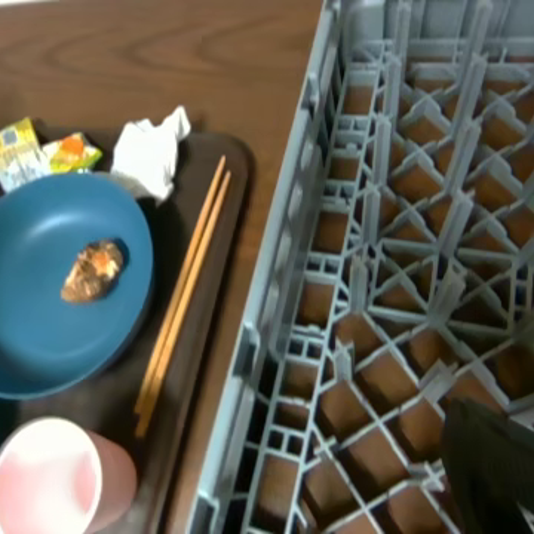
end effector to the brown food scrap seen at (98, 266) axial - 31.2 centimetres
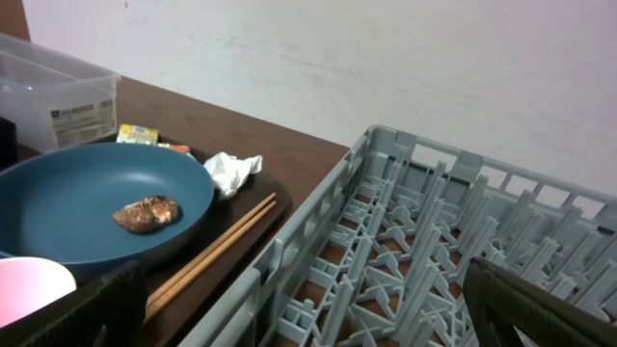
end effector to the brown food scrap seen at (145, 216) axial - 19.5 centimetres
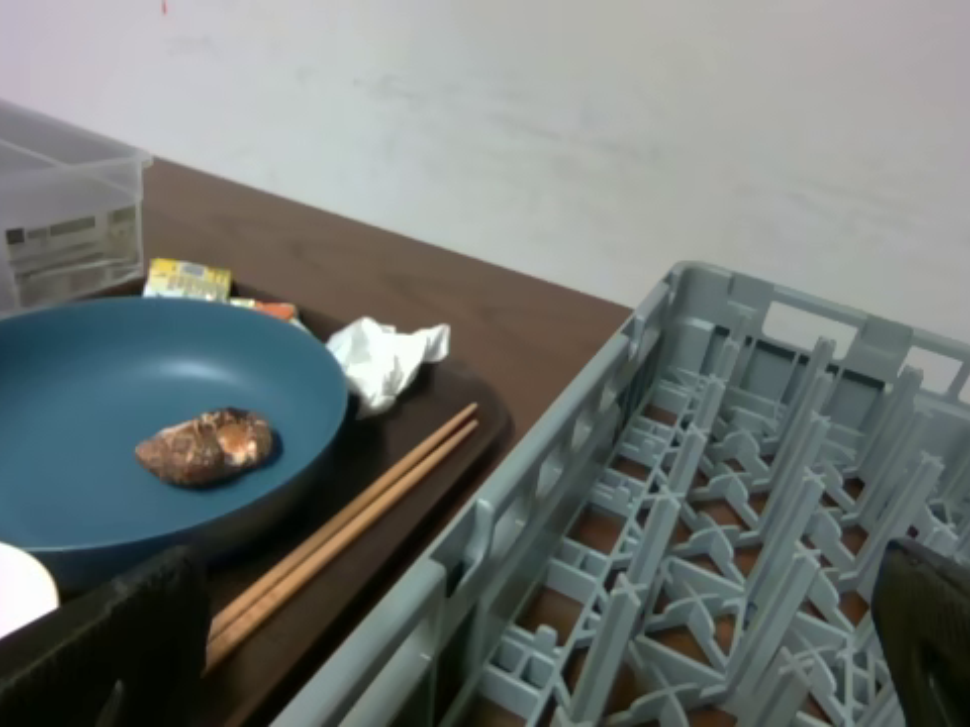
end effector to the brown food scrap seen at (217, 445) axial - 20.7 centimetres
